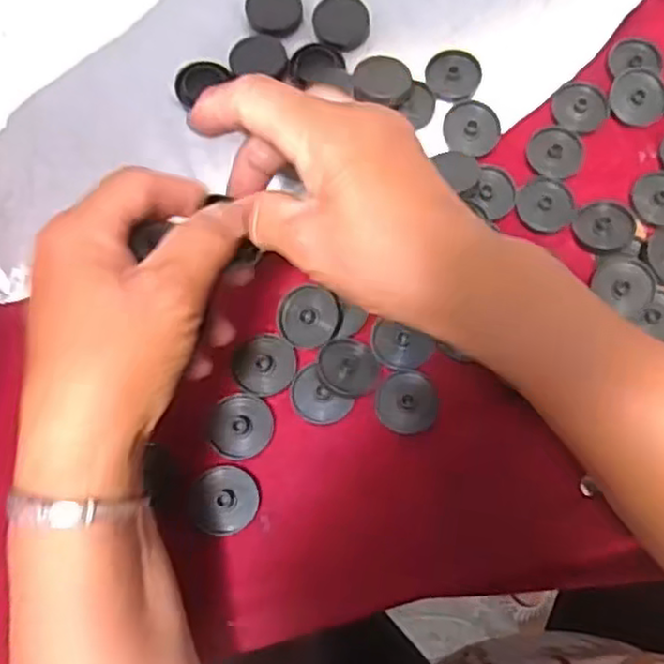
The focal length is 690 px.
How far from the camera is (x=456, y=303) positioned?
0.835 ft

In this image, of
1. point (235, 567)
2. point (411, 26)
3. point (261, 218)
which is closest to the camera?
point (261, 218)

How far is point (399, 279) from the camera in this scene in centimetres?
25.6

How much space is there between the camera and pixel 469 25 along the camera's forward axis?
0.429 meters

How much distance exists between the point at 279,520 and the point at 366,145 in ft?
0.608

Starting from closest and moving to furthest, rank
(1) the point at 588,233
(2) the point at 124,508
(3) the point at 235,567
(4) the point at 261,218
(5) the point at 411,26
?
(2) the point at 124,508
(4) the point at 261,218
(3) the point at 235,567
(1) the point at 588,233
(5) the point at 411,26

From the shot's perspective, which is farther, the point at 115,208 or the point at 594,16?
the point at 594,16

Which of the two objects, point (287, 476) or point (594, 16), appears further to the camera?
point (594, 16)

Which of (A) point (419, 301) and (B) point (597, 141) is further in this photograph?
(B) point (597, 141)

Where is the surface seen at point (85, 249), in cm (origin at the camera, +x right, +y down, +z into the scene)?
(-8.4, -2.7, 25.3)

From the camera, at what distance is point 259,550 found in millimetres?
334

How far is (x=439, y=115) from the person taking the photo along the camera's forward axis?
1.317ft

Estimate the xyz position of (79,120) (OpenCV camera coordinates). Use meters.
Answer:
(-0.138, -0.115, 0.412)

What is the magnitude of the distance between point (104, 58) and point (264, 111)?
196 mm

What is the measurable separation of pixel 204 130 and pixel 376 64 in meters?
0.146

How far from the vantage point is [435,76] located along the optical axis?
0.413 meters

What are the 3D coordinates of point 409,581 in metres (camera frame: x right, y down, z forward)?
(0.041, 0.134, 0.355)

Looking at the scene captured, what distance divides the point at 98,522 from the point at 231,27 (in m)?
0.321

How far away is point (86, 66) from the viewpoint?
0.415 meters

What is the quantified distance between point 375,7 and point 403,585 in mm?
343

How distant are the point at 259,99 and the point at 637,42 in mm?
263

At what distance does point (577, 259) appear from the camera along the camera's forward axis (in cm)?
36.9

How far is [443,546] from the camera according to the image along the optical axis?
353 mm
